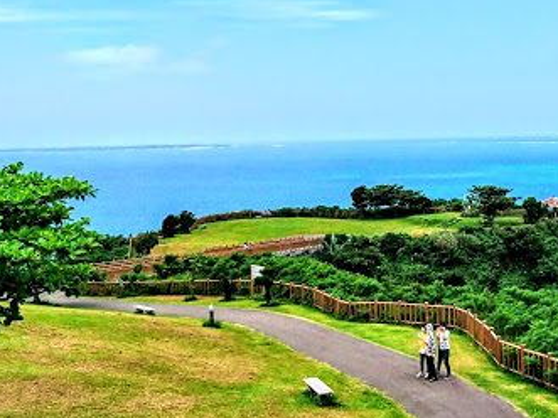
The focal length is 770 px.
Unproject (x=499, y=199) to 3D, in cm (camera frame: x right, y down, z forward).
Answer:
(1684, -58, 5748)

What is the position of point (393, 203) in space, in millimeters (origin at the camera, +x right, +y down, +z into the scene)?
(10266, -472, 68308)

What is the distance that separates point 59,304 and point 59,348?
12.9 meters

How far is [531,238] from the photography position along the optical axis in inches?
1922

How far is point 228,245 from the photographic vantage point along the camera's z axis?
51.8m

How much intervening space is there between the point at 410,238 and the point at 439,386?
92.3 ft

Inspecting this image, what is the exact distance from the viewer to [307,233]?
58.1m

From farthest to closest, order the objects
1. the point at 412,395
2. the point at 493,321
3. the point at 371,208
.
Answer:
the point at 371,208
the point at 493,321
the point at 412,395

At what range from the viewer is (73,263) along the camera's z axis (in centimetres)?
1354

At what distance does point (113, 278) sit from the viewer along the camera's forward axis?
45523 mm

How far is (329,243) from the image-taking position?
1976 inches

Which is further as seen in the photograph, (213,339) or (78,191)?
(213,339)

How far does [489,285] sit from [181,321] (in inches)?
750

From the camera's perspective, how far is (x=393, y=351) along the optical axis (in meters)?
27.4

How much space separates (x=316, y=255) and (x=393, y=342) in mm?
21324

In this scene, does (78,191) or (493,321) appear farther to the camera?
(493,321)

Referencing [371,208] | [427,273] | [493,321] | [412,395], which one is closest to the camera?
[412,395]

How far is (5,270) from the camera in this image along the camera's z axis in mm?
12880

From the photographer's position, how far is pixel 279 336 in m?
30.2

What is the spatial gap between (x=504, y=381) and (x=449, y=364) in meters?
1.86

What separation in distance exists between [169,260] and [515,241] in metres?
21.4

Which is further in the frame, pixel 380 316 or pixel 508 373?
pixel 380 316

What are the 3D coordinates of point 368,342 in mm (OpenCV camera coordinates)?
(3364, 4867, 28956)
